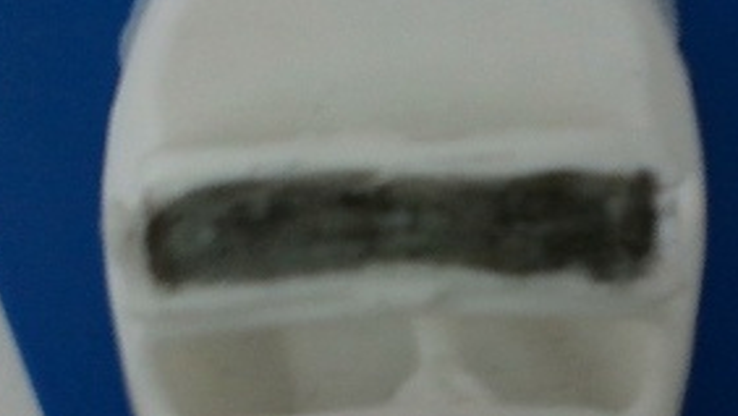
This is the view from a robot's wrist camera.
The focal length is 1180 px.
I need to know which is nearer the camera, the mat at <14, 116> or point <265, 409>.
(A) point <265, 409> (B) the mat at <14, 116>
-> (A)
Need depth of the shoe at <406, 299> from the camera.
(A) 9.7 centimetres (B) 18.8 centimetres
-> (A)
Straight-line distance, the shoe at <406, 299> to the mat at <14, 116>?
(A) 10.0 centimetres (B) 19.0 centimetres (C) 2.8 centimetres (D) 5.3 centimetres
-> (D)
From where this photo was taken, how far away is point <132, 168>?
(A) 10.0 centimetres (B) 15.2 centimetres (C) 6.6 centimetres (D) 22.9 centimetres
-> (A)
I need the actual distance from point <679, 139> to point <132, 168>, not the on-screen one.
(A) 4.6 centimetres (B) 6.5 centimetres
-> (A)
